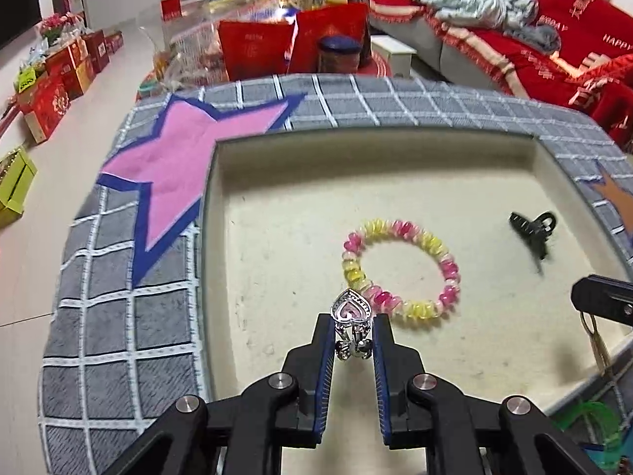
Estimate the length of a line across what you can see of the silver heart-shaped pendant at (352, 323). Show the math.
True size ~ 3.1 cm
Edges: (350, 288), (355, 356)
Size in the image = sqrt((355 - 350)**2 + (356 - 288)**2) = 68 px
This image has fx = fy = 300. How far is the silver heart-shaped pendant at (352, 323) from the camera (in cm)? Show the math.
Distance = focal length * true size / size in the image = 300 * 3.1 / 68 = 13.7 cm
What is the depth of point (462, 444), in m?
0.055
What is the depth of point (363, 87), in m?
0.319
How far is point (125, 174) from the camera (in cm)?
20.3
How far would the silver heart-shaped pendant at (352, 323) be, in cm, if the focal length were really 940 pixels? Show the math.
Distance = focal length * true size / size in the image = 940 * 3.1 / 68 = 42.9 cm
